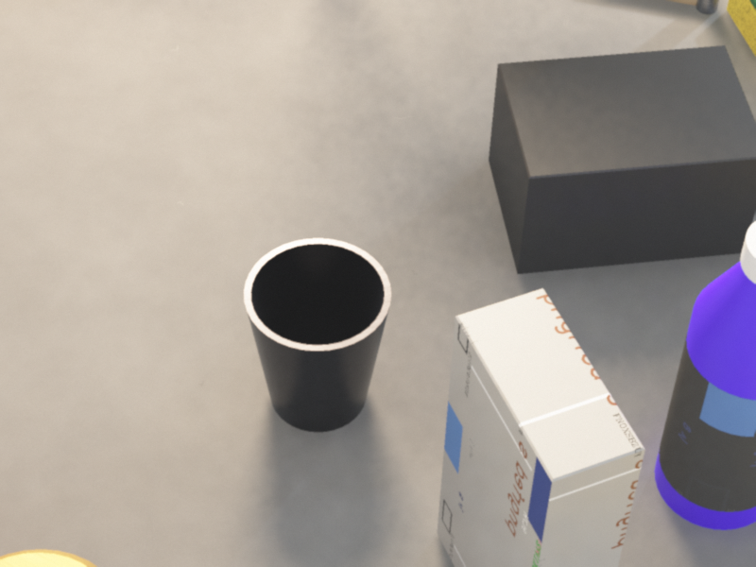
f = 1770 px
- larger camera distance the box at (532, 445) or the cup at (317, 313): The cup
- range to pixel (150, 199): 94.3 centimetres
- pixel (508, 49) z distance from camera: 102.7 centimetres
